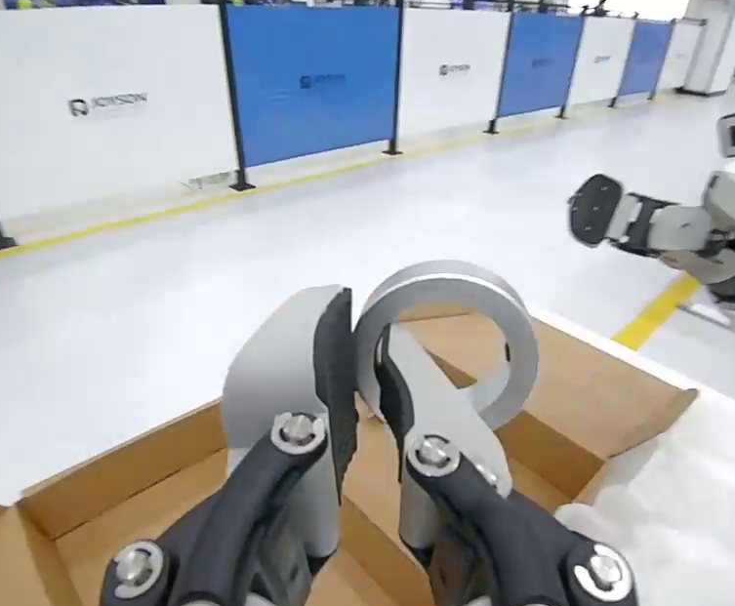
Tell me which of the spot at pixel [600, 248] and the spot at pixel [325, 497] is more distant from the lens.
the spot at pixel [600, 248]
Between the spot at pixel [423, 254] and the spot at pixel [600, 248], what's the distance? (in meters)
approx. 1.02 m
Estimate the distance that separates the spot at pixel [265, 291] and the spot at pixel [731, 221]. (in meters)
approx. 1.93 m
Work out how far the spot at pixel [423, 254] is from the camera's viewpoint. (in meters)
approx. 2.48 m
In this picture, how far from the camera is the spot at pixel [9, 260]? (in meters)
approx. 2.25 m
